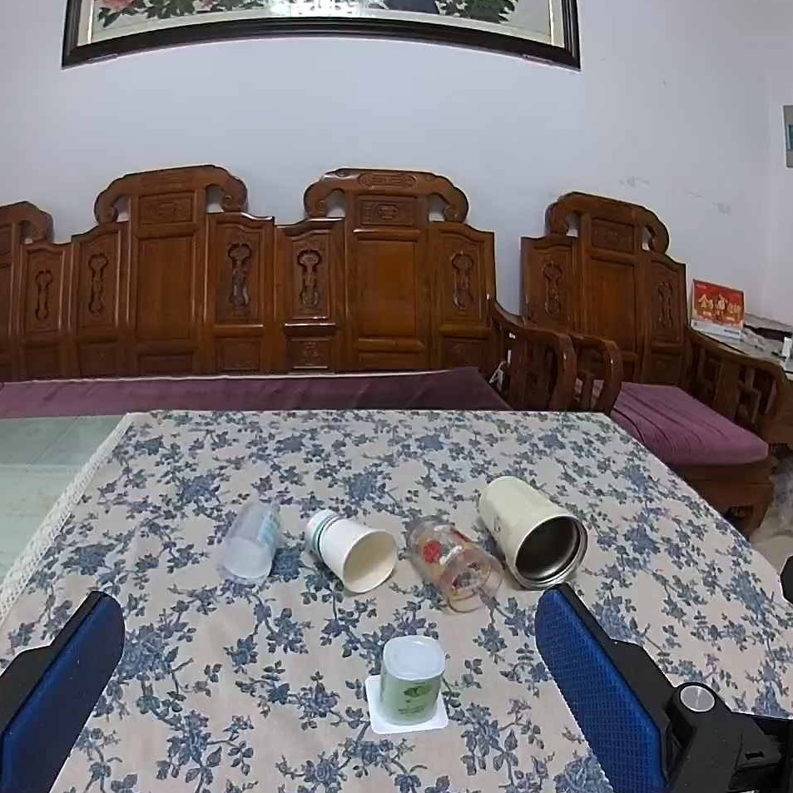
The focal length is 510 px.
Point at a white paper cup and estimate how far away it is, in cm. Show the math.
Pixel: (357, 552)
Opposite edges: (320, 511), (385, 580)
Apparent span = sqrt((385 - 320)^2 + (580 - 511)^2) = 95 px
Real span ≈ 10.2 cm
Distance from the camera = focal length * real span / apparent span = 510 * 10.2 / 95 = 54.8 cm
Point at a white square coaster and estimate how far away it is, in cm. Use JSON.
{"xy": [380, 721], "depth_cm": 36.9}
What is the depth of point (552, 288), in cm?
154.8
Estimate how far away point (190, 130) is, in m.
1.398
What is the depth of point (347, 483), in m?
0.722
